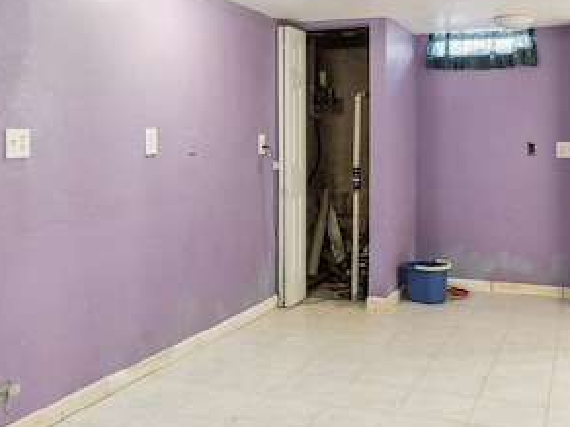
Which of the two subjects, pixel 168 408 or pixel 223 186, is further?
pixel 223 186

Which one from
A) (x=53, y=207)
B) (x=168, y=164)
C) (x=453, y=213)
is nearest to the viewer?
(x=53, y=207)

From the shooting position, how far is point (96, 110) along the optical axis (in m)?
3.03

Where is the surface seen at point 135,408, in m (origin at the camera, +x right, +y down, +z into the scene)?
(-0.65, 0.85, 3.08)

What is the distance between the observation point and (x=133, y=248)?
333 cm

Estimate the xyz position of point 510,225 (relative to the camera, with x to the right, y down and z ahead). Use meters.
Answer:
(1.76, 0.09, 5.14)

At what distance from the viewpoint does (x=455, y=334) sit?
4.14 meters

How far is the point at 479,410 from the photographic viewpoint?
298 centimetres

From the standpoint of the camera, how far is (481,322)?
4.38m

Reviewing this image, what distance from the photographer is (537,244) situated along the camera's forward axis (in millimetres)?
5070

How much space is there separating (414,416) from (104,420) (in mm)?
1318

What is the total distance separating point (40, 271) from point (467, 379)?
6.79 ft

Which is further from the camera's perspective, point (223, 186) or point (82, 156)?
point (223, 186)

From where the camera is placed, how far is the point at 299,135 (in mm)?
4923

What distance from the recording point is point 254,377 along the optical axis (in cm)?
344

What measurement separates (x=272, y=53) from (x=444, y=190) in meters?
1.83

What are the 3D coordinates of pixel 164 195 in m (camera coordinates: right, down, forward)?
(-0.63, -0.10, 3.54)

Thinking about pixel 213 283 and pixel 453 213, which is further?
pixel 453 213

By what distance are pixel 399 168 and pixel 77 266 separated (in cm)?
268

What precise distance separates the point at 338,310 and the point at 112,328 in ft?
6.34

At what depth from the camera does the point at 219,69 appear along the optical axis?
12.9ft

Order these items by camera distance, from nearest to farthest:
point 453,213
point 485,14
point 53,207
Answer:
point 53,207, point 485,14, point 453,213

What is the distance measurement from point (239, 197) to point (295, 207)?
77 centimetres
